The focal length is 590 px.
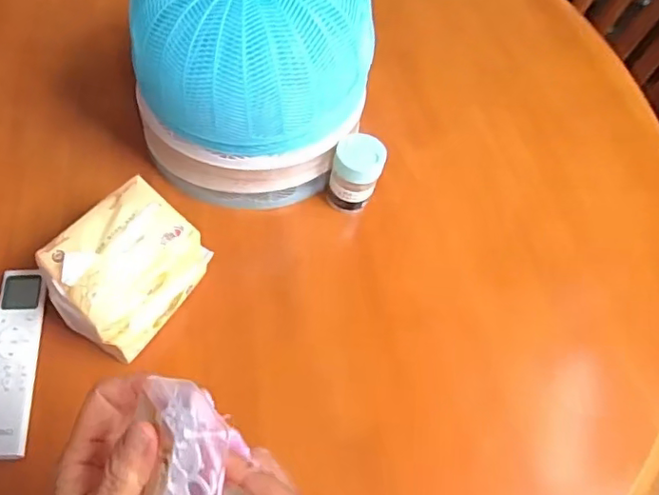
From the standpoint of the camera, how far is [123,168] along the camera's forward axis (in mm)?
639

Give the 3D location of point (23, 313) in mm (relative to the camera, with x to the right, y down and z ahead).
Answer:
(-292, 65, 523)

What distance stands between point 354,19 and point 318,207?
8.23 inches

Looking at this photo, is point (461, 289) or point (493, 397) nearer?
point (493, 397)

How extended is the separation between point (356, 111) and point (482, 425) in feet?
1.01

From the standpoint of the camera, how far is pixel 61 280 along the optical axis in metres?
0.47

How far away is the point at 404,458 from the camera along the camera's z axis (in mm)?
546

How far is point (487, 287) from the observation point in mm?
643

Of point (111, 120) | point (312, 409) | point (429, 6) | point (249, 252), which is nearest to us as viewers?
point (312, 409)

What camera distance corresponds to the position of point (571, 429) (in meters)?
0.57

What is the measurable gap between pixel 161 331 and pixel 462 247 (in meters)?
0.32

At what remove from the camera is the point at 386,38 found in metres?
0.82

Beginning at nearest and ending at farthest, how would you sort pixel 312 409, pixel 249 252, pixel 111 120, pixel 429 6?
1. pixel 312 409
2. pixel 249 252
3. pixel 111 120
4. pixel 429 6

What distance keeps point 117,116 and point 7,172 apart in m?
0.15

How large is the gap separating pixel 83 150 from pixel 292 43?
29.9 centimetres

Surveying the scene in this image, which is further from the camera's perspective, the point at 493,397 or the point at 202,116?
the point at 493,397

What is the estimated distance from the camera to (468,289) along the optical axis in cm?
63.8

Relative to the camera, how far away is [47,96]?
2.179ft

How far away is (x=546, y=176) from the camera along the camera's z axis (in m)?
0.72

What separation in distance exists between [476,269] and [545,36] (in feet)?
1.16

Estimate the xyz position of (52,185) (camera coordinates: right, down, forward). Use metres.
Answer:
(-0.307, -0.068, 0.605)

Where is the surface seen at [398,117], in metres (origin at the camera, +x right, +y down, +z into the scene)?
(0.077, -0.155, 0.722)
